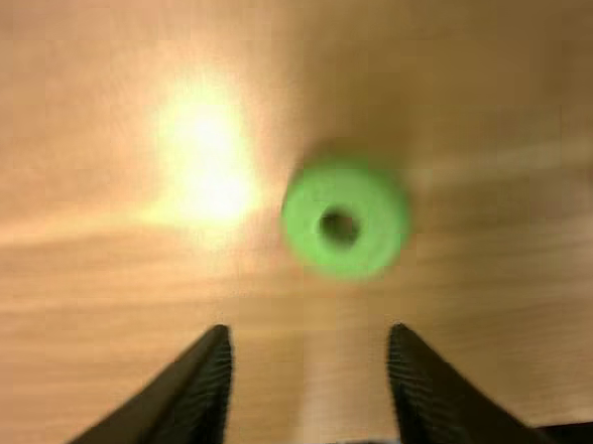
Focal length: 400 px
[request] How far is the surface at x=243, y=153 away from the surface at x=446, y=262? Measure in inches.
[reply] ~4.3 in
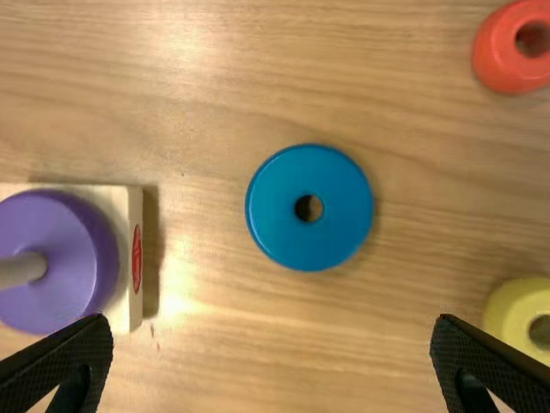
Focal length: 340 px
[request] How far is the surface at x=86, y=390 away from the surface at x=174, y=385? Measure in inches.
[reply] ~5.5 in
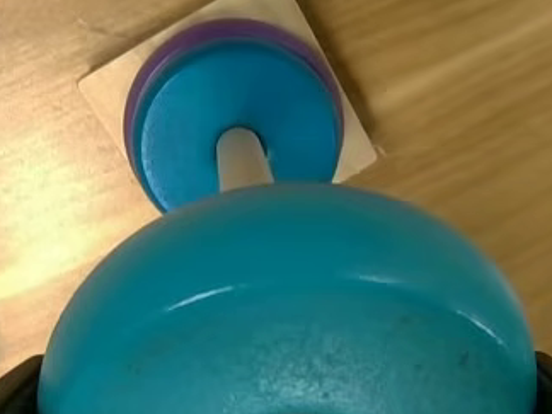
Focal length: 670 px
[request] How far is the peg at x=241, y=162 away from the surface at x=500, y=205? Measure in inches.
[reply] ~6.1 in
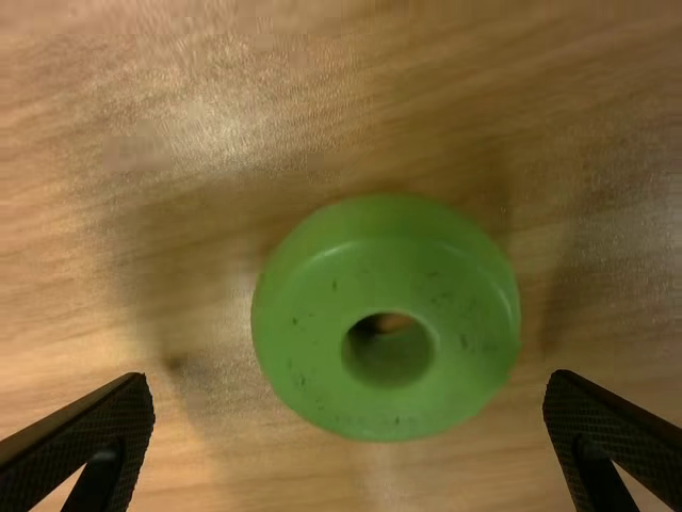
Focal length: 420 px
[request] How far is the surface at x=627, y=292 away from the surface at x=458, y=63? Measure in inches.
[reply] ~2.5 in
